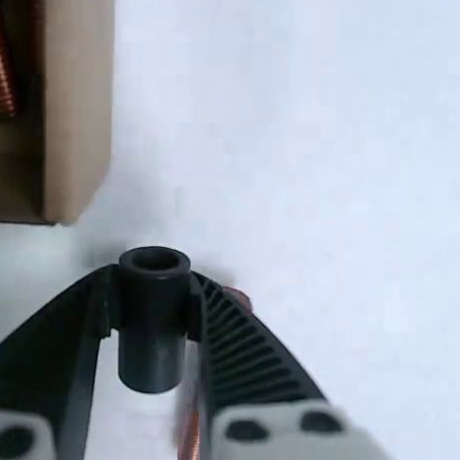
How wide does the black sleeve near column 154, row 318 measure? A rough figure will do. Answer: 21 mm
The copper threaded bolt near column 186, row 436 is how far from the camera? A rough figure will do. Answer: 167 mm
How long would the black sleeve near column 154, row 318 be if I held it up to a ruler? A rough figure will do. Answer: 42 mm
